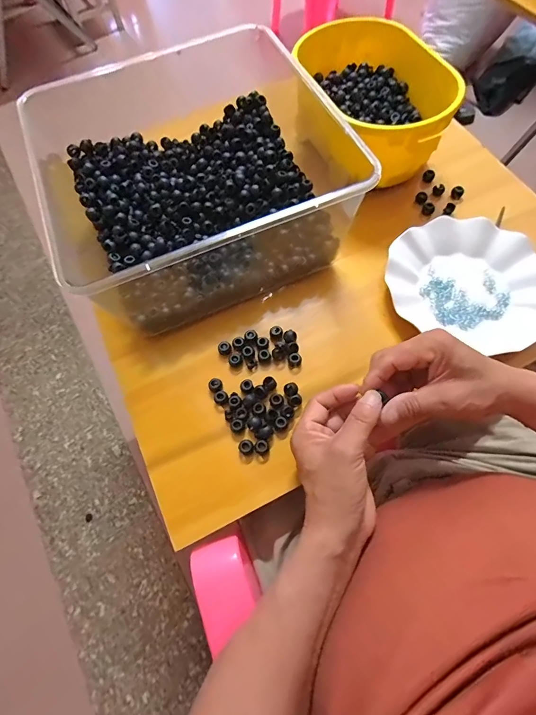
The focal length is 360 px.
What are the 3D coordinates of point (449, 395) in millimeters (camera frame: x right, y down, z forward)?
(148, 31, 298)

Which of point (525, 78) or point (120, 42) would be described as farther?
point (120, 42)

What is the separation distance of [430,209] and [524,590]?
1.417 ft

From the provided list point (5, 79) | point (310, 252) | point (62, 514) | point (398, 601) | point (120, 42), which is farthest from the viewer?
point (120, 42)

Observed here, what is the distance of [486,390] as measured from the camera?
0.29m

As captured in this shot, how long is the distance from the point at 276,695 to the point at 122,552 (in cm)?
65.0

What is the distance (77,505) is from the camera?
2.768ft

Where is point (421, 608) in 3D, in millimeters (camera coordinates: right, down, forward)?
(102, 168, 243)

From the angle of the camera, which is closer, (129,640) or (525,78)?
(129,640)

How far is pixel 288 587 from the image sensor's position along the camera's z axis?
282mm

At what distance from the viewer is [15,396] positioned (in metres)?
0.97

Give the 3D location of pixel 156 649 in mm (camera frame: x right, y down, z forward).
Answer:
(-220, 579, 721)

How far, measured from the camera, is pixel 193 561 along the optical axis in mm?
341

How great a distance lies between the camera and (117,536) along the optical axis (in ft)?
2.66

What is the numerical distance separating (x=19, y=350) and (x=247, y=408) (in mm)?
936

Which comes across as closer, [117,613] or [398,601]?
[398,601]

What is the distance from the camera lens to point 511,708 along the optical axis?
0.19 metres

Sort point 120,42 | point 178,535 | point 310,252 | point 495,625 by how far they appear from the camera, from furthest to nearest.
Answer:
point 120,42 → point 310,252 → point 178,535 → point 495,625

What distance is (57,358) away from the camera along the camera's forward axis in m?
1.01

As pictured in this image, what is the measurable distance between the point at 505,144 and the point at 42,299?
1.77 m

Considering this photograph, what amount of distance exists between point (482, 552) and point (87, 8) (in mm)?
2428

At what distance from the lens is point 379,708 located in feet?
0.73

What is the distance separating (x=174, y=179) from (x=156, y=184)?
25 mm
